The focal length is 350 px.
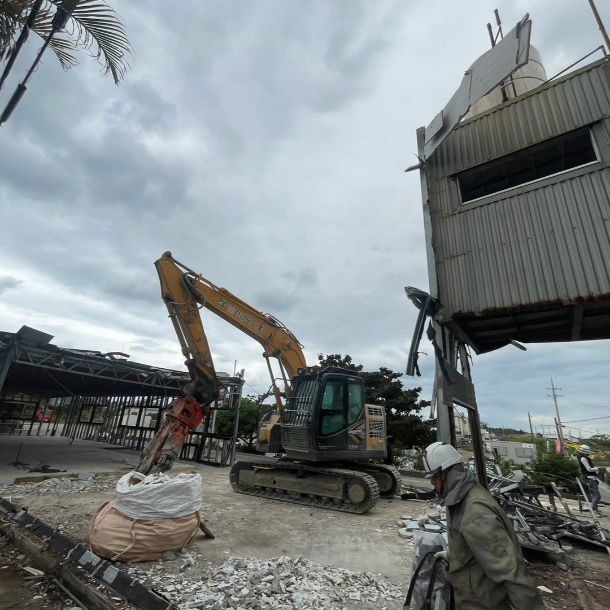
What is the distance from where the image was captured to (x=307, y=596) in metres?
3.32

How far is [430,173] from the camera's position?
17.7 feet

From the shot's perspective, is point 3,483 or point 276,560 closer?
point 276,560

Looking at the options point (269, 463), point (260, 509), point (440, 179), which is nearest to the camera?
point (440, 179)

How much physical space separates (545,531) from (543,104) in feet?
19.7

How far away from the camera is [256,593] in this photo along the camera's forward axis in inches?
131

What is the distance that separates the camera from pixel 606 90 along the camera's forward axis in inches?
165

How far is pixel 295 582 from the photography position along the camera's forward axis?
11.7ft

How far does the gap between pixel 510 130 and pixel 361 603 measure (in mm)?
5807

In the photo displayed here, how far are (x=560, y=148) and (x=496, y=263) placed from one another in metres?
1.74

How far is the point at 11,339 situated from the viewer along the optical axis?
875 cm

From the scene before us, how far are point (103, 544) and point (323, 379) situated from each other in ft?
15.3

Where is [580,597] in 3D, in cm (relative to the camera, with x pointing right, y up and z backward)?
(278, -295, -354)

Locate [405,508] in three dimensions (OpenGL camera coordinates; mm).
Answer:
(2152, -4359, -7527)

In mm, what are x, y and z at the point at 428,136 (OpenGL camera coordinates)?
(1873, 2547, -5297)

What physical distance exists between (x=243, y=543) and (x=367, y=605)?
6.98 ft

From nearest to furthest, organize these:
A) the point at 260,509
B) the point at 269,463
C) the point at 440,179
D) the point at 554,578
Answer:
the point at 554,578 → the point at 440,179 → the point at 260,509 → the point at 269,463

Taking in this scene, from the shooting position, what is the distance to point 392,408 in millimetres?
18312

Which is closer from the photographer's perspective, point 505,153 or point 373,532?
point 505,153

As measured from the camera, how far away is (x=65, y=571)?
11.4 feet

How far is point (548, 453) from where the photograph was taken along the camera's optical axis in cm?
1162

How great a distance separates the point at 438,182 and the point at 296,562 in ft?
17.7

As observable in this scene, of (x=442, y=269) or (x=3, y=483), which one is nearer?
(x=442, y=269)
